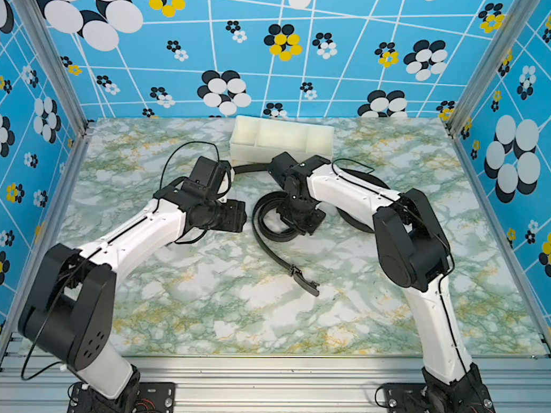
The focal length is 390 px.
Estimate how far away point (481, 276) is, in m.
0.913
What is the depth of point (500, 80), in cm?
105.4
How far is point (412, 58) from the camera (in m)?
1.087
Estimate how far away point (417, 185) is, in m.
1.081
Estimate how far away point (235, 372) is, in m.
0.815
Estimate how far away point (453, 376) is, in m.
0.634
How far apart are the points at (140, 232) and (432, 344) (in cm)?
49.8
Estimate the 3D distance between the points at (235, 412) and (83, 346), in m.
0.437
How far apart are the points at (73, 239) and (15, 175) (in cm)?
20.8
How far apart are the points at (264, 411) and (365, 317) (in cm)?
28.5
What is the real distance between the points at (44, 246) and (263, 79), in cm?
74.3
